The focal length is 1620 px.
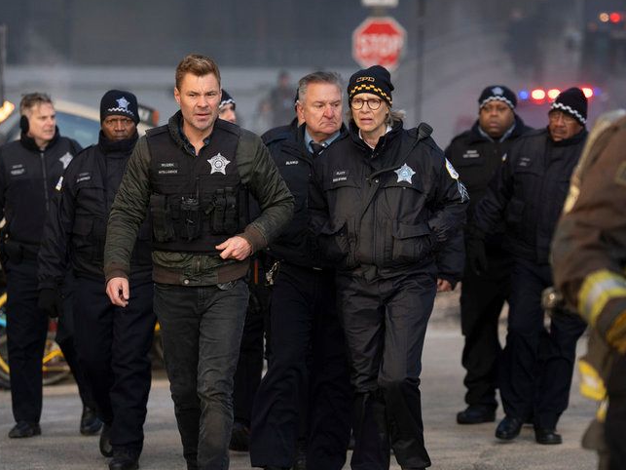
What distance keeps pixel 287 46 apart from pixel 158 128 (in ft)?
111

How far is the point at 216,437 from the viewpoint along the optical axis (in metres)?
6.99

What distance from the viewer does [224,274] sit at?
7110 mm

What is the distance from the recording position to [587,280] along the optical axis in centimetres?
369

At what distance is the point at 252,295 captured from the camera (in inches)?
338

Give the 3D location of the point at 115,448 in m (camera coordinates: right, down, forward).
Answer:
(-1.00, 1.08, 8.24)

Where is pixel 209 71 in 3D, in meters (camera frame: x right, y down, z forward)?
(-0.46, -0.72, 7.19)

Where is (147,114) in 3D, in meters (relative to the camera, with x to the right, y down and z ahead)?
(-1.41, -1.02, 13.82)

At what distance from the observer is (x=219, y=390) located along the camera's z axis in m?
7.01

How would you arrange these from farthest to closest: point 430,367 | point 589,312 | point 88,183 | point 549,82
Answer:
point 549,82, point 430,367, point 88,183, point 589,312

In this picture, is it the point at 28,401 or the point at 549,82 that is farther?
the point at 549,82

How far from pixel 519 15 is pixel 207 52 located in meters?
20.2

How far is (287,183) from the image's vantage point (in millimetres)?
8391

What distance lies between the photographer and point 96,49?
38304 mm

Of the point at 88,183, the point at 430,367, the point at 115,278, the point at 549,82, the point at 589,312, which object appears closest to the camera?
the point at 589,312

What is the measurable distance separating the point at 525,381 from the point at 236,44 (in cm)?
3151

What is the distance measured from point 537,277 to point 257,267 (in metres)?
1.80

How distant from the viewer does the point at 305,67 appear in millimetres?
41274

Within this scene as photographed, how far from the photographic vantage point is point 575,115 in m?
9.27

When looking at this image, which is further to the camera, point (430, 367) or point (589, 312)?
point (430, 367)

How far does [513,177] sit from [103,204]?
2459 millimetres

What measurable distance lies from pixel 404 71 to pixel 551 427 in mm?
34629

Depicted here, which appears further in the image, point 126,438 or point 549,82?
point 549,82
